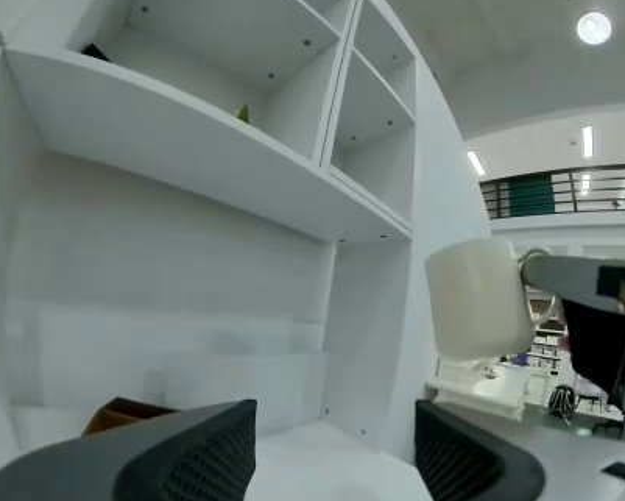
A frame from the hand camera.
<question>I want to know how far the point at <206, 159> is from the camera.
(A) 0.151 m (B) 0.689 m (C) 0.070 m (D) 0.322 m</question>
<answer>(D)</answer>
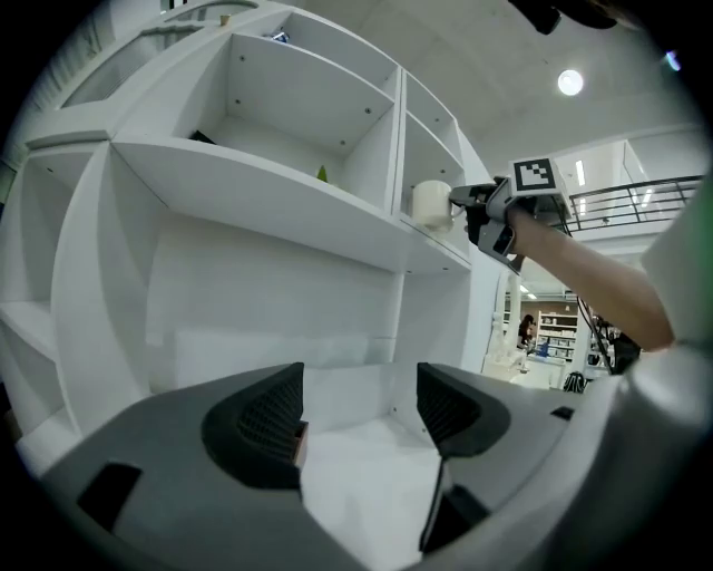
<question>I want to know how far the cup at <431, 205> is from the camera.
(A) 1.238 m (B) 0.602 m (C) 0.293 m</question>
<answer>(C)</answer>
